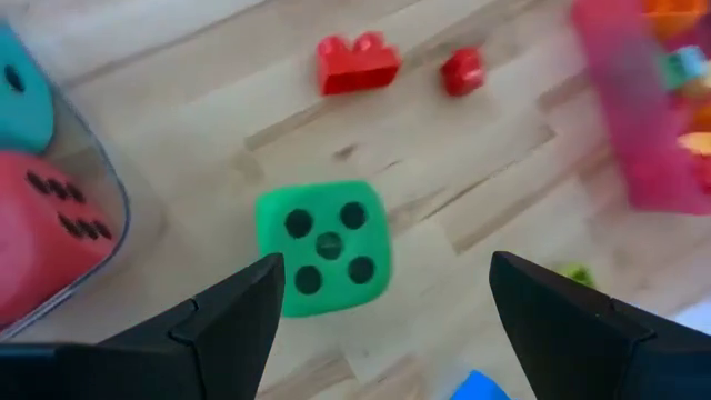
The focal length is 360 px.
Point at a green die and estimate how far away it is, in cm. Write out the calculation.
Pixel: (323, 250)
Edge pixels: (315, 184), (334, 311)
Size in pixels = √((334 − 315)² + (311 − 184)²) = 128 px
Actual size ≈ 7.5 cm
Depth = focal length × actual size / size in pixels = 360 × 7.5 / 128 = 21.1 cm
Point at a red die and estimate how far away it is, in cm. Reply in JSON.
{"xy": [50, 227], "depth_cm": 18.1}
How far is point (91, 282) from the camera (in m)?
0.251
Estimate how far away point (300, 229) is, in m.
0.210
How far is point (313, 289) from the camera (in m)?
0.208
